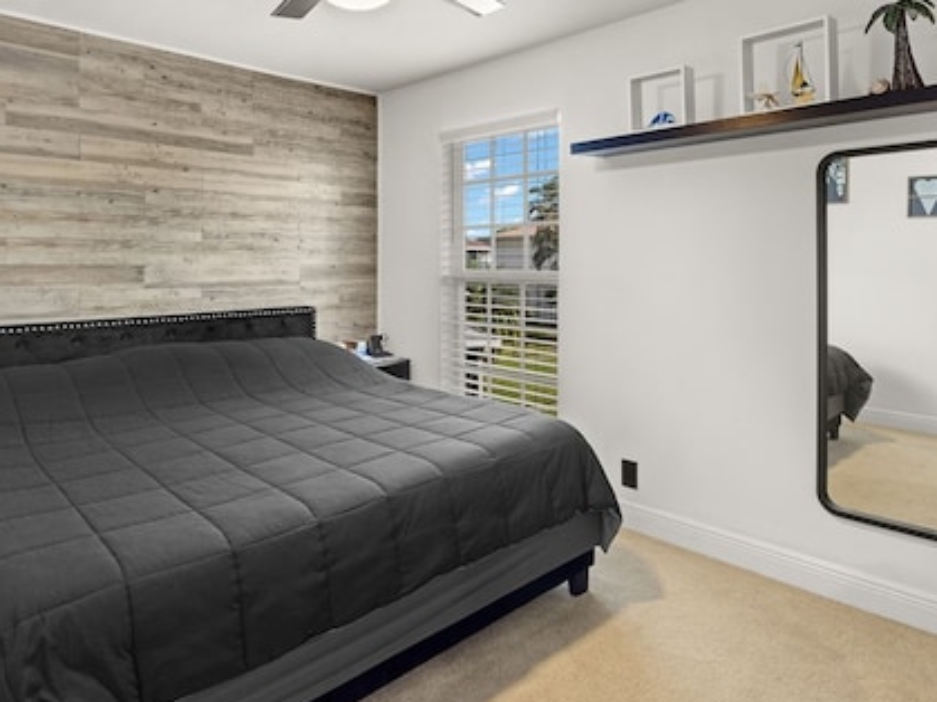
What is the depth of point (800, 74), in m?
2.697
